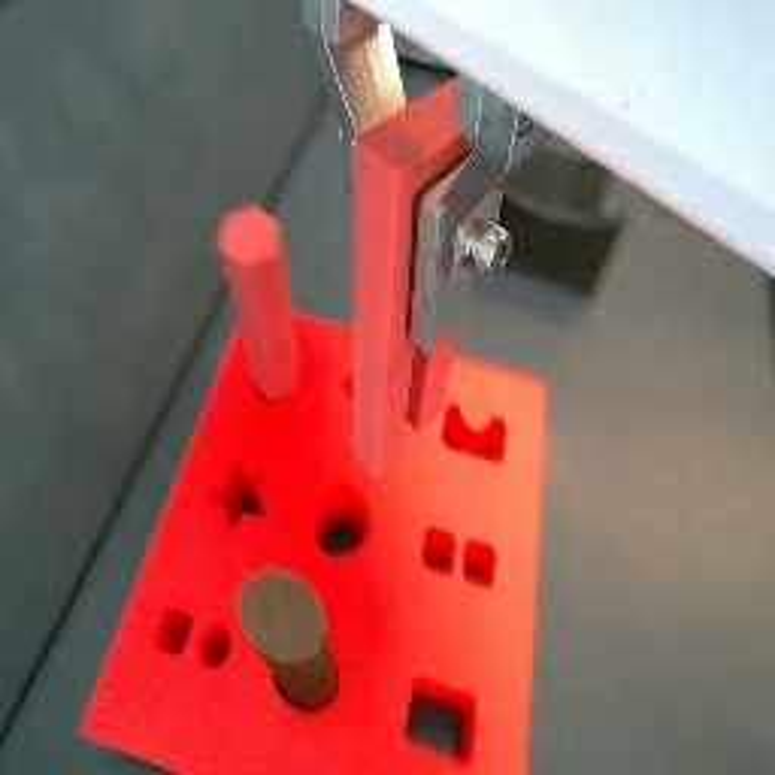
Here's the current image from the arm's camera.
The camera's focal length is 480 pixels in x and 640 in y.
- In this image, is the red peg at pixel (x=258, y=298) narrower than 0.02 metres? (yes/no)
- no
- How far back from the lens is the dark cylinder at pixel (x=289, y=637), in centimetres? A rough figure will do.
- about 17 centimetres
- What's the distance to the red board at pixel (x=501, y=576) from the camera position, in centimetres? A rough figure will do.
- about 28 centimetres
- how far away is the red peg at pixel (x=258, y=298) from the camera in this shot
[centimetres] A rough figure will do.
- about 27 centimetres
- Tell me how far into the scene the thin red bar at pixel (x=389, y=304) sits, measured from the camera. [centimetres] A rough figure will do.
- about 13 centimetres
